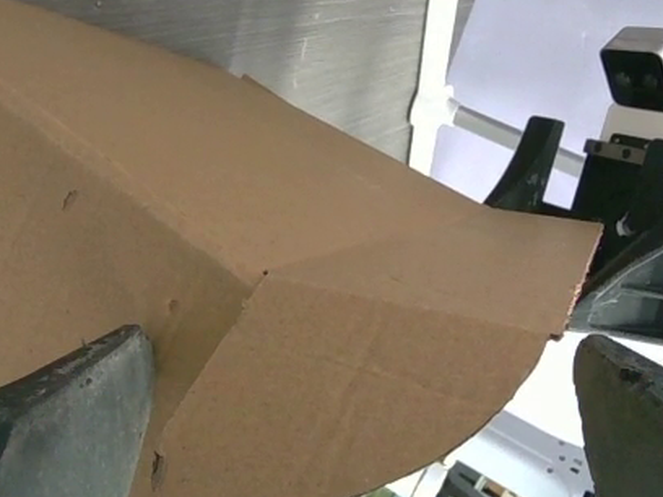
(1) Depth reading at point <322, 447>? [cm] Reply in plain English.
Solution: 13.3 cm or so.
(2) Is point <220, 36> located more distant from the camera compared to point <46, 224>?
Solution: yes
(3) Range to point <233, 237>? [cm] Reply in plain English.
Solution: I'd say 14.7 cm.
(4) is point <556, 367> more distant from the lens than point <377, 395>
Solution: yes
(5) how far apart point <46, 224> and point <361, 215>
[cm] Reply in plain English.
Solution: That's roughly 8.3 cm.
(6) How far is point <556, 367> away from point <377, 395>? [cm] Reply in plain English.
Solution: About 87.7 cm, straight-line.
